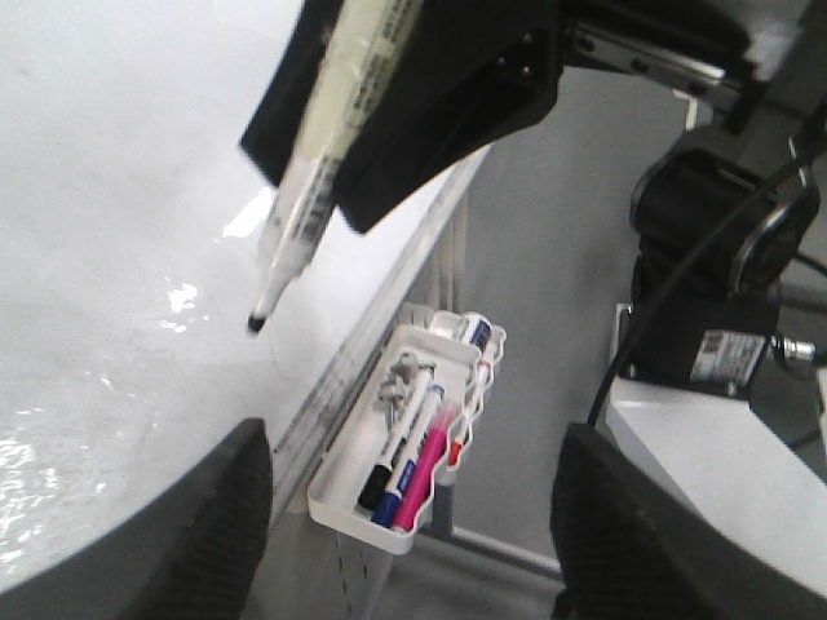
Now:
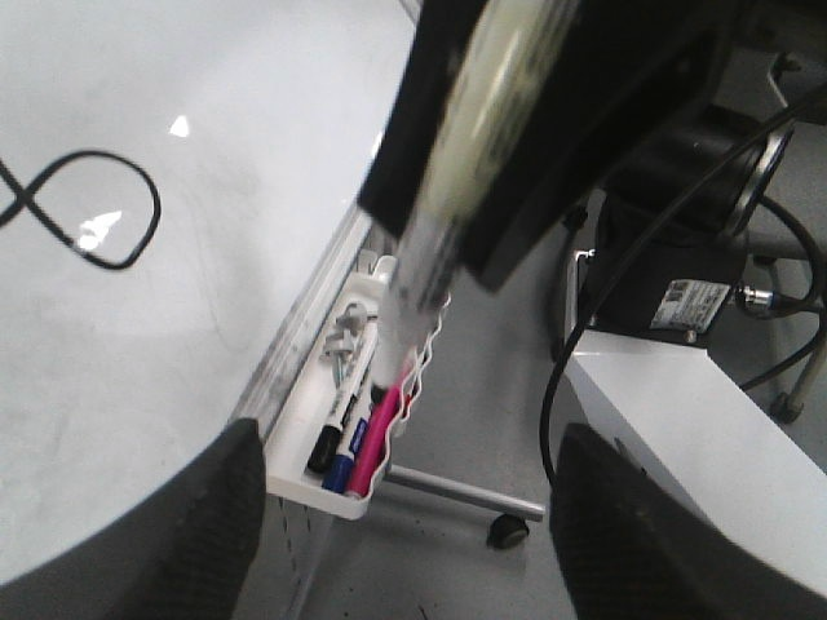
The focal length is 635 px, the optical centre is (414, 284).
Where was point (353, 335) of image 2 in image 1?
[405, 382]
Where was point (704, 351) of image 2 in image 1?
[746, 405]
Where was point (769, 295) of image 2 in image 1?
[811, 350]
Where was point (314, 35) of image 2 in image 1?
hidden
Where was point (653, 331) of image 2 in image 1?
[693, 383]
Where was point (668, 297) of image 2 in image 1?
[705, 349]
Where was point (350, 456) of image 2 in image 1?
[398, 495]
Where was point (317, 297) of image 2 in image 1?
[364, 339]
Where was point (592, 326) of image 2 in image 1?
[632, 376]
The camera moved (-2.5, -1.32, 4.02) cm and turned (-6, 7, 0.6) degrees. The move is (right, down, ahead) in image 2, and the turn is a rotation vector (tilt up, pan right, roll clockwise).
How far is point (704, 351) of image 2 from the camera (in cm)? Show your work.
In image 1: (746, 405)
Lens distortion: small
Without the rotation = (746, 405) rotated by (6, -7, -0.6) degrees = (650, 330)
Disparity in x = 650 - 704 = -54 px
Pixels from centre = 650 - 414 = 236 px
Depth = (focal length * move right - pixels from centre * move ahead) / disparity = (635 * (-2.5) - 236 * 4.02) / (-54) = (-1587.5 - 948.72) / (-54) = -2536.22 / (-54) = 47.0 cm
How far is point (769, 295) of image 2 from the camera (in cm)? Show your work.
In image 1: (811, 350)
Lens distortion: small
Without the rotation = (811, 350) rotated by (6, -7, -0.6) degrees = (709, 278)
Disparity in x = 709 - 769 = -60 px
Pixels from centre = 709 - 414 = 295 px
Depth = (focal length * move right - pixels from centre * move ahead) / disparity = (635 * (-2.5) - 295 * 4.02) / (-60) = (-1587.5 - 1185.9) / (-60) = -2773.4 / (-60) = 46.2 cm
